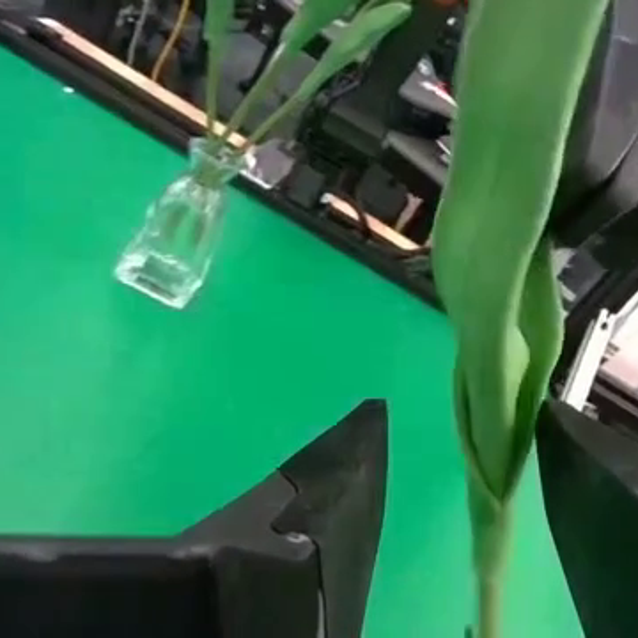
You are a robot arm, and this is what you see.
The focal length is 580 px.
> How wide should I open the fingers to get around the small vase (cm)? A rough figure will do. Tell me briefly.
5 cm
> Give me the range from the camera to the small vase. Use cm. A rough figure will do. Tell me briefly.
That's 40 cm.
